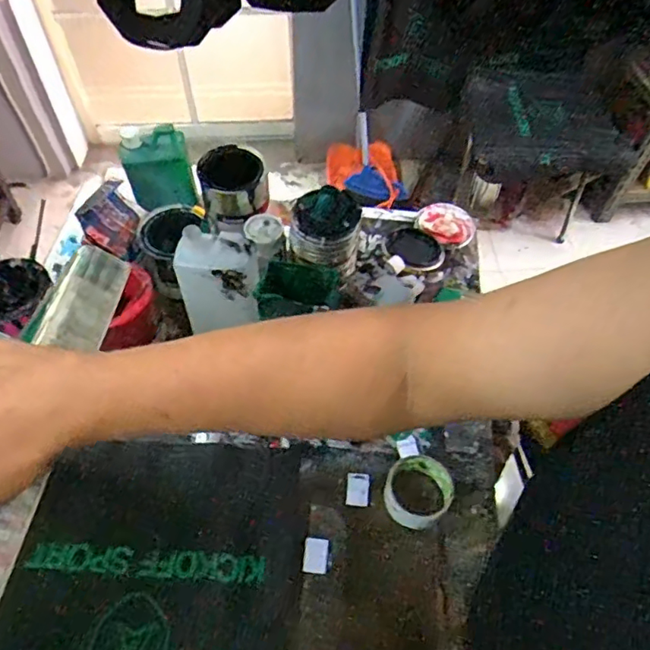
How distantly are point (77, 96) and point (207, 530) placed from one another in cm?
211.2

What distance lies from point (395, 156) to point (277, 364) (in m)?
1.925

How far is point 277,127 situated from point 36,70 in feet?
2.960

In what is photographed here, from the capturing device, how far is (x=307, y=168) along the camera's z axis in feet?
7.699

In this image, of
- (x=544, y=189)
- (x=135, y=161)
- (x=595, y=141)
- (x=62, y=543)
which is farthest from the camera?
(x=544, y=189)

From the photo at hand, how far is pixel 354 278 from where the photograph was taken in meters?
0.850

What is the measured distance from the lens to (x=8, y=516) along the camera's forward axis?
309mm

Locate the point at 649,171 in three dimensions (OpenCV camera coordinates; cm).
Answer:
(122.3, -57.6, 210.6)

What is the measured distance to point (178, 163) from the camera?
0.824 metres

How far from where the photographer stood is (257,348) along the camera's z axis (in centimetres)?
36.4

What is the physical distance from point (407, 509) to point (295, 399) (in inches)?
17.40

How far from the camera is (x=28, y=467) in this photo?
29.4cm

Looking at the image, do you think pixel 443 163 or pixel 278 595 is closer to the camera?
pixel 278 595

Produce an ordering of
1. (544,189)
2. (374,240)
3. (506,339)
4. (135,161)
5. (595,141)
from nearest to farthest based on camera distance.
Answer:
(506,339) → (135,161) → (374,240) → (595,141) → (544,189)

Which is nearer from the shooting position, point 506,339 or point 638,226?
point 506,339

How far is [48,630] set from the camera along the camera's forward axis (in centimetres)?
63.5

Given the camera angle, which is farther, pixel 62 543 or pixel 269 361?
pixel 62 543

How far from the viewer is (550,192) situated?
2107mm

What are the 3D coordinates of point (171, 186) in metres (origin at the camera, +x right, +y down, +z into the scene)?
(-0.233, -0.210, 0.847)

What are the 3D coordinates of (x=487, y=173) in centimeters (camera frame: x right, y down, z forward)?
(60.1, -56.1, 207.2)

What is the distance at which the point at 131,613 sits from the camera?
658 millimetres

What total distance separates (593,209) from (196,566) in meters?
2.043

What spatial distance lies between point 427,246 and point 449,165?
1.321m
